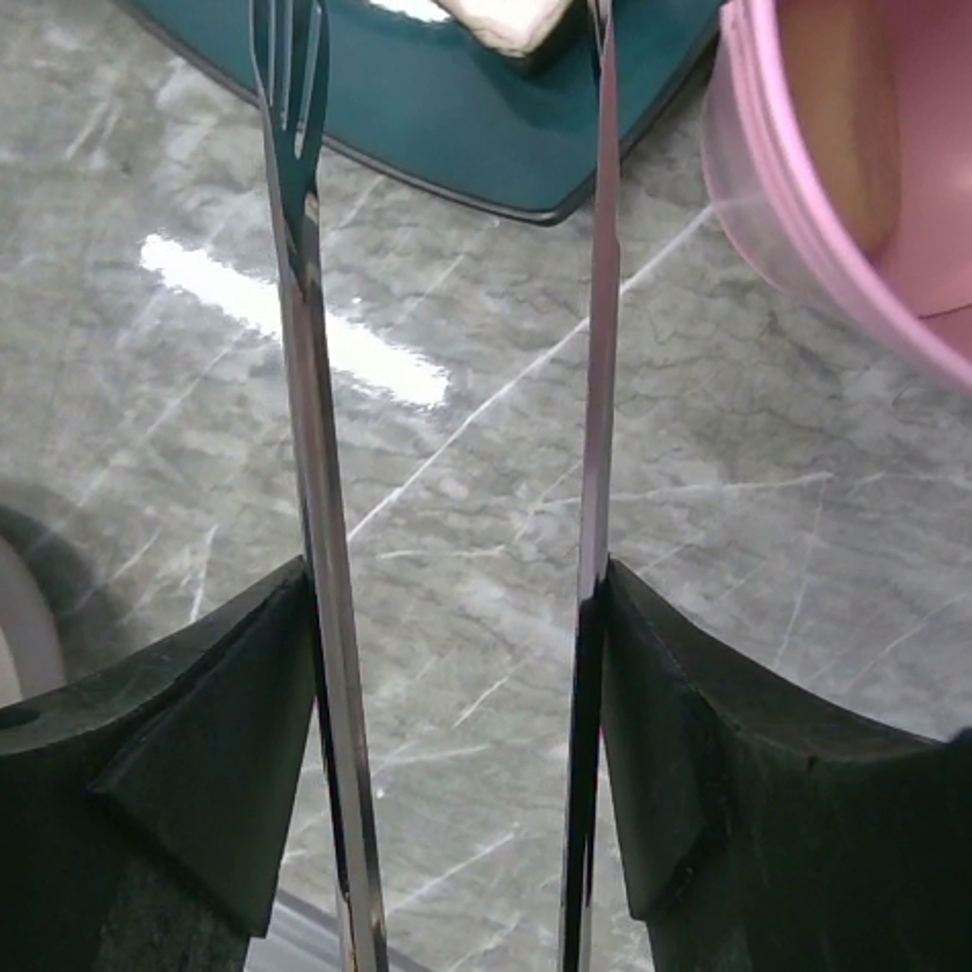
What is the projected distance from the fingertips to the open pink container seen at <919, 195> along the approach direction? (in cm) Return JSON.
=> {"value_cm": 12}
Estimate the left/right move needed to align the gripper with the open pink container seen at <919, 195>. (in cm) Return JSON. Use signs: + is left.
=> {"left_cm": -12}
